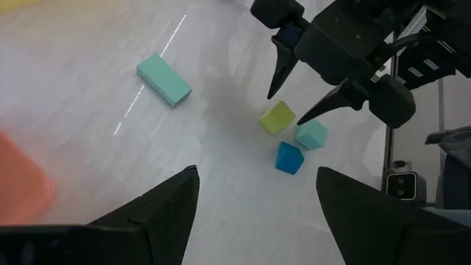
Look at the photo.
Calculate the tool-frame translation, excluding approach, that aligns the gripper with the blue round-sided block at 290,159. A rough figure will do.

To center the blue round-sided block at 290,159 on the tool axis, the gripper moves 6 cm right and 8 cm down.

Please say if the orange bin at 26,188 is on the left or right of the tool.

From the hand's current position, the orange bin at 26,188 is to the left.

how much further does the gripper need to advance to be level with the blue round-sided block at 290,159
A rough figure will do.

Only counting the approach direction, the blue round-sided block at 290,159 is forward of the fingertip plane by 18 cm.

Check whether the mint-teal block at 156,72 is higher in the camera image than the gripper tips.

Yes.

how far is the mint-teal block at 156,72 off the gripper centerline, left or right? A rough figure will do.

Seen from the wrist camera, the mint-teal block at 156,72 is offset from the fingertips by 10 cm left.

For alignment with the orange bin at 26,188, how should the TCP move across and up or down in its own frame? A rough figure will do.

The alignment correction needed for the orange bin at 26,188 in the tool frame is 20 cm left and 6 cm down.

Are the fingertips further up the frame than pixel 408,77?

No.

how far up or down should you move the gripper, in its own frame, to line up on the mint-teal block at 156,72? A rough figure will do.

In the gripper frame, the vertical correction needed to align with the mint-teal block at 156,72 is 3 cm up.

